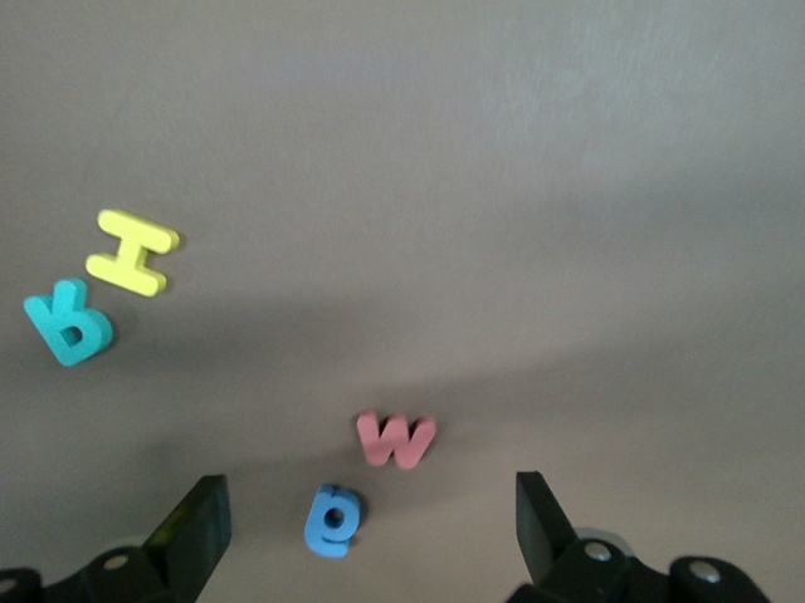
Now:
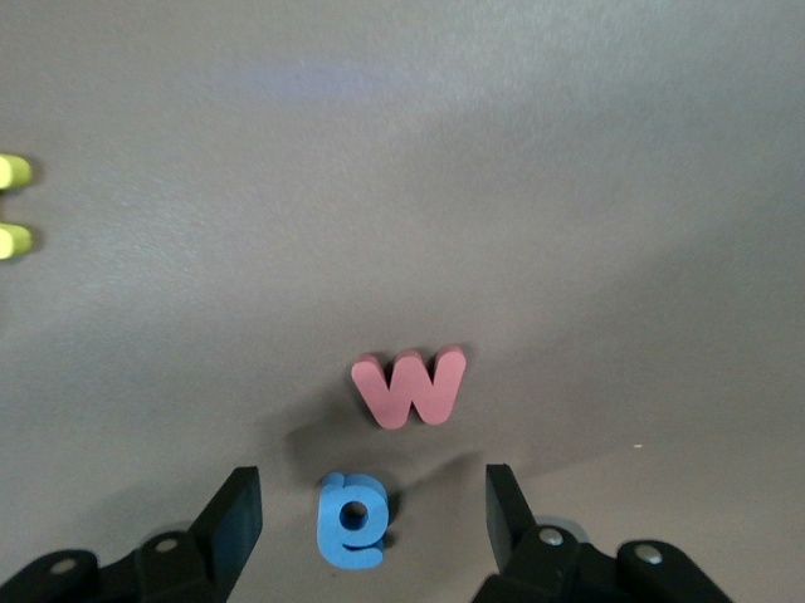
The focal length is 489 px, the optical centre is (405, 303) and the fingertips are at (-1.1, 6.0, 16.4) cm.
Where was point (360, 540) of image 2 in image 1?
[334, 536]
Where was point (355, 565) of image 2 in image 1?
[326, 553]
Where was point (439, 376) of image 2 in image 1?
[416, 436]
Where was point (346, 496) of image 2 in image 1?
[332, 503]
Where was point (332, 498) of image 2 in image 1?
[323, 502]
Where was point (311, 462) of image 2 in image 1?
[312, 475]
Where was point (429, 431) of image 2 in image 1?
[400, 473]
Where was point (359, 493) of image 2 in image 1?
[342, 503]
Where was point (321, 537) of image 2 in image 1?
[308, 527]
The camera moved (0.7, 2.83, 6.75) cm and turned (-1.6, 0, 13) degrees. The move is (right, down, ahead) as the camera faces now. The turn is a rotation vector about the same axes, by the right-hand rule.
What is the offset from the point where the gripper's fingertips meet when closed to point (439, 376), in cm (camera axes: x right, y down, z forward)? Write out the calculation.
In image 1: (416, 436)
Lens distortion: small
Without the rotation = (416, 436) rotated by (1.6, 0, -13) degrees = (444, 416)
Shift in y = 416 − 376 = 40 px
Pixels from centre = 416 − 303 = 113 px
Depth = (focal length × move down − pixels from centre × move ahead) / shift = (489 × 2.83 − 113 × 6.75) / 40 = (1383.87 − 762.75) / 40 = 621.12 / 40 = 15.5 cm
Right of the camera = (x − centre x) × depth / focal length = (439 − 405) × 15.5 / 489 = 1.1 cm
Down from the camera = (y − centre y) × depth / focal length = (376 − 303) × 15.5 / 489 = 2.3 cm
Offset = (right, down, depth) − fingertips = (1.1, 2.3, 15.5) − (-1.1, 6.0, 16.4) = (2.2, -3.7, -0.9) cm
Between the fingers? no
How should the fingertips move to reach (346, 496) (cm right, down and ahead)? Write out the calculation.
In image 1: (332, 503)
Lens distortion: small
Without the rotation = (332, 503) rotated by (1.6, 0, -13) degrees = (378, 498)
Shift in x = 378 − 346 = 32 px
Pixels from centre = 378 − 405 = -27 px
Depth = (focal length × move right − pixels from centre × move ahead) / shift = (489 × 0.7 − (-27) × 6.75) / 32 = (342.3 − (-182.25)) / 32 = 524.55 / 32 = 16.4 cm
Right of the camera = (x − centre x) × depth / focal length = (346 − 405) × 16.4 / 489 = -2.0 cm
Down from the camera = (y − centre y) × depth / focal length = (496 − 303) × 16.4 / 489 = 6.5 cm
Offset = (right, down, depth) − fingertips = (-2.0, 6.5, 16.4) − (-1.1, 6.0, 16.4) = (-0.9, 0.5, 0.0) cm
Between the fingers? yes
